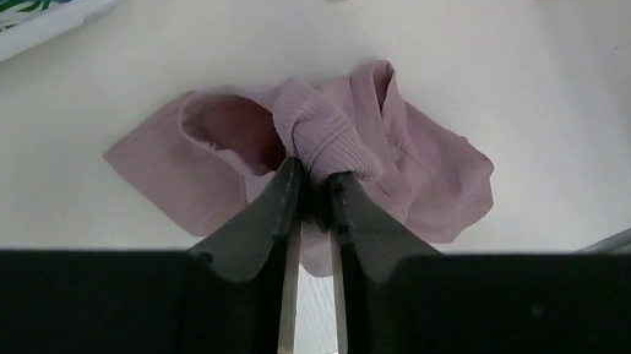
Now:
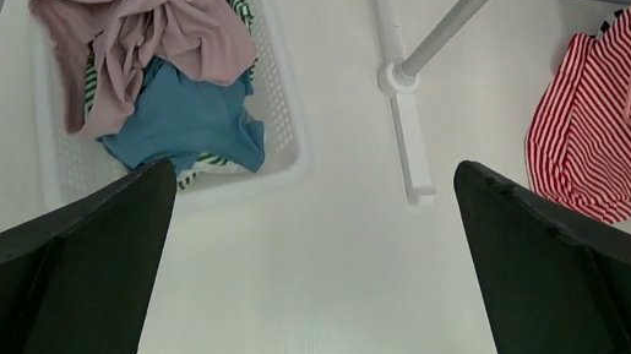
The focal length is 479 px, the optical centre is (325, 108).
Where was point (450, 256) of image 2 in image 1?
[394, 56]
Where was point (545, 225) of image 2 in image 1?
on the gripper
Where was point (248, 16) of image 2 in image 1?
out of view
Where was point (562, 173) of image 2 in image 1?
out of view
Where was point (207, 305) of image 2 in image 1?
[83, 198]
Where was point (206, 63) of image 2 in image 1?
out of view
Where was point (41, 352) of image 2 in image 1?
on the gripper
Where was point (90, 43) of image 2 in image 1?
out of view
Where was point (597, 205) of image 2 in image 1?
out of view
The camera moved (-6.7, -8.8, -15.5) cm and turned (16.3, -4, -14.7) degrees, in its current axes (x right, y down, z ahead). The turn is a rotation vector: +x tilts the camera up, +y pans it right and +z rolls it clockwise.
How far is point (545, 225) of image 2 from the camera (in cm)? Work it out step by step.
Same point in image 1: it moves with the camera, so can't triangulate
Estimated depth: about 9.1 cm
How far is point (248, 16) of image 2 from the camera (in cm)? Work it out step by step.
Same point in image 1: out of view, so can't triangulate
Estimated depth: about 59.6 cm
